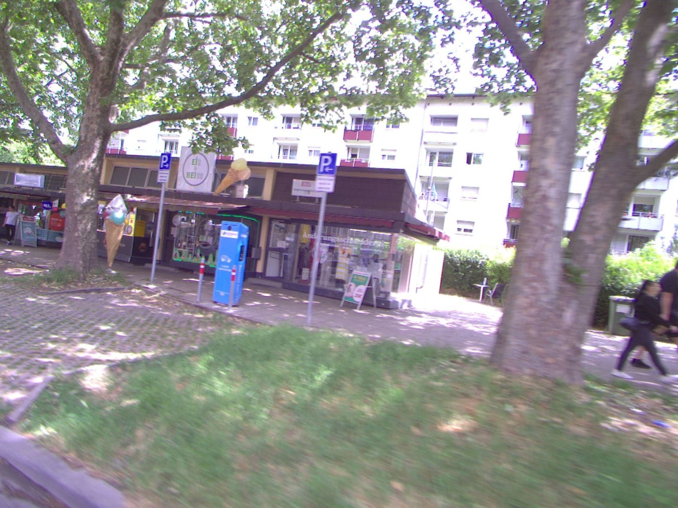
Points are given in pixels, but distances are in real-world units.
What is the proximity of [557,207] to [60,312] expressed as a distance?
7.55 m

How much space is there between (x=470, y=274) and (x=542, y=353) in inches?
675

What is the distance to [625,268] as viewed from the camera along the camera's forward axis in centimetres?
1362

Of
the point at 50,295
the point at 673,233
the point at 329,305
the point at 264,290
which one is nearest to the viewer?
the point at 50,295

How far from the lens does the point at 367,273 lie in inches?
435

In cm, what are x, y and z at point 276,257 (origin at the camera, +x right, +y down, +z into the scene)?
(-228, 12, 1505)

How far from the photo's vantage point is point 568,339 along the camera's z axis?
4.42 m

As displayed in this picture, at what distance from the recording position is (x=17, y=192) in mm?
19758

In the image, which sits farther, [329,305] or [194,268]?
[194,268]

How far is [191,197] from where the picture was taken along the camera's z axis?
45.6 ft

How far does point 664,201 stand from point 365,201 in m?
28.4

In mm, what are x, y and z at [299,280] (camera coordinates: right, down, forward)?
(-1525, 1003, 16003)

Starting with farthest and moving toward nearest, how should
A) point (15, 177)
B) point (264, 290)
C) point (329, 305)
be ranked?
1. point (15, 177)
2. point (264, 290)
3. point (329, 305)

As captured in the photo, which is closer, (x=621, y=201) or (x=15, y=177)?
(x=621, y=201)

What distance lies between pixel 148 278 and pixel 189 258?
3.27 m

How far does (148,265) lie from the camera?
50.5 feet

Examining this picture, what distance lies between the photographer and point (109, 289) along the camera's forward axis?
9.29m

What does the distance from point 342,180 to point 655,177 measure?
9.60 m

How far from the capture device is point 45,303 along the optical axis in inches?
291

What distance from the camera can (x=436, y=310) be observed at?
13173 millimetres

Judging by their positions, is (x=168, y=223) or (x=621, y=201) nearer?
(x=621, y=201)

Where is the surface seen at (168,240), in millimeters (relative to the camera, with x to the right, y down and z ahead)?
(-6619, -493, 15959)

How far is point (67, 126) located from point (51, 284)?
20.1m
